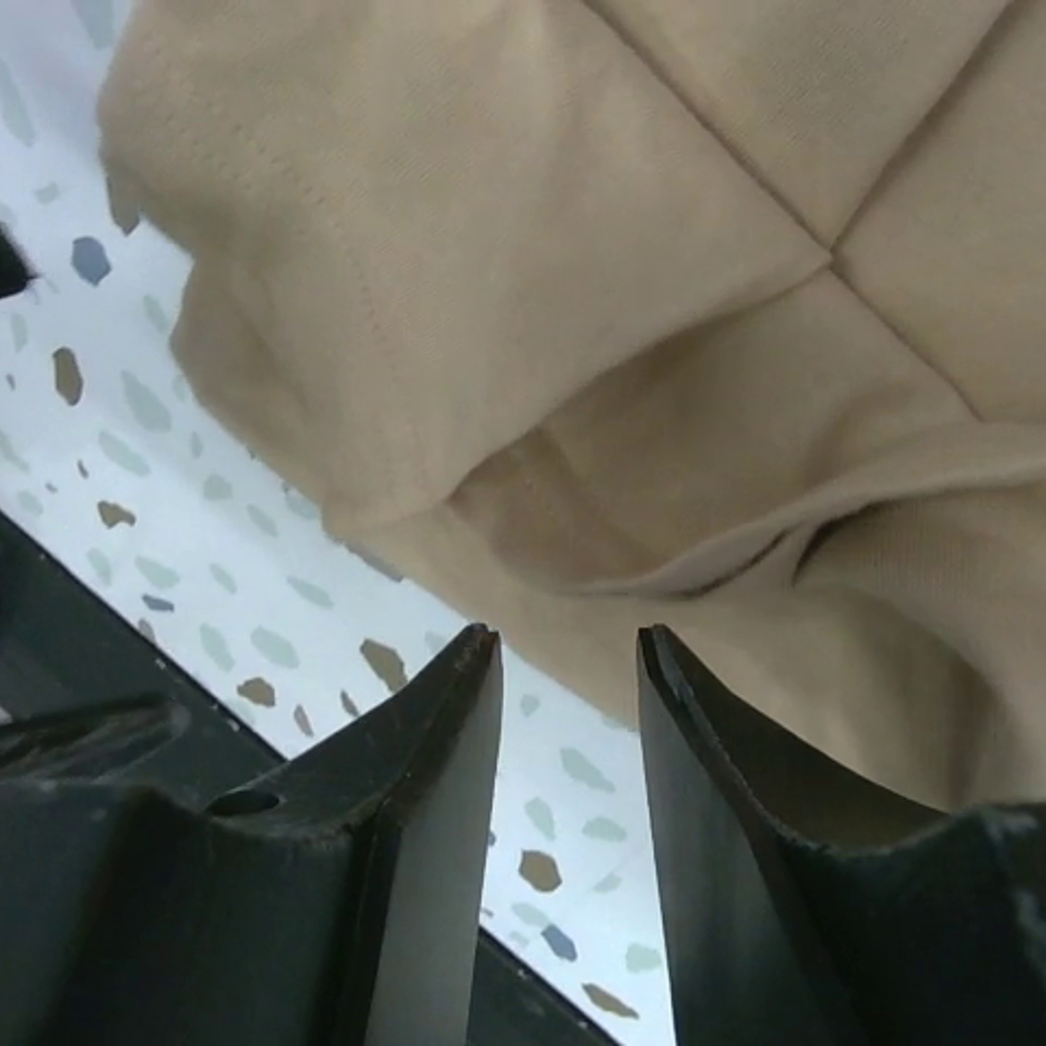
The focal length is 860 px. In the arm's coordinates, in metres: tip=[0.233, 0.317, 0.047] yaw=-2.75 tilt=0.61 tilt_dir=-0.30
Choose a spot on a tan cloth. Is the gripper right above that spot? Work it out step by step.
Tan cloth: at (733, 327)
Going straight down, the gripper lands at: (647, 552)
Gap right in the picture ≈ 0.019 m
Gap up in the picture ≈ 0.053 m
Picture right, in the arm's axes = (cos(yaw), sin(yaw)) = (cos(-2.75), sin(-2.75)) = (-0.924, -0.382)
Picture up, in the arm's axes = (-sin(yaw), cos(yaw)) = (0.382, -0.924)
Move = gap right · picture right + gap up · picture up = 0.019 · (-0.924, -0.382) + 0.053 · (0.382, -0.924) = (0.003, -0.056) m
Target = tip + move = (0.233, 0.317) + (0.003, -0.056) = (0.236, 0.261) m
Distance to move = √(0.003² + (-0.056)²) = 0.056 m
Lined up (within 0.02 m)? 0.056 ≥ 0.02, so no
